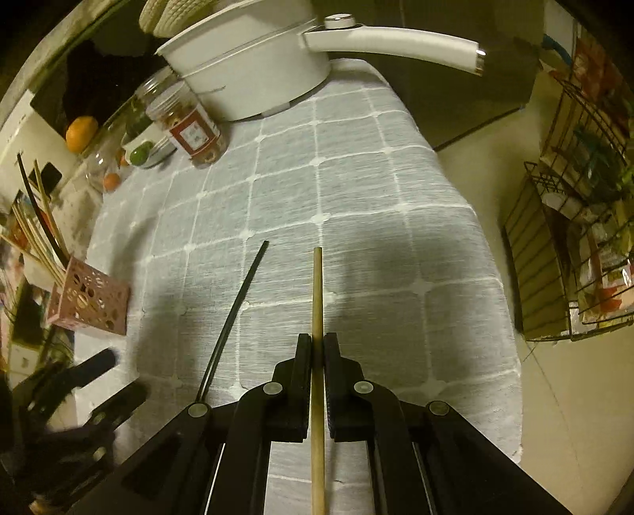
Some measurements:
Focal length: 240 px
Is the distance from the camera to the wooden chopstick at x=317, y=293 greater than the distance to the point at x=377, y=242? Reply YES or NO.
NO
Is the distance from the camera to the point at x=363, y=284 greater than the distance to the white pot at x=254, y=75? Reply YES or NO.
NO
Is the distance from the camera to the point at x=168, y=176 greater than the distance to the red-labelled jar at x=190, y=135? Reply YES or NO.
YES
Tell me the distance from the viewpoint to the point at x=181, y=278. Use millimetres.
Roughly 224 mm
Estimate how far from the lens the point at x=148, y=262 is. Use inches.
Roughly 9.7 in
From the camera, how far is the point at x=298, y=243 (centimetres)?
Roughly 20.1 cm
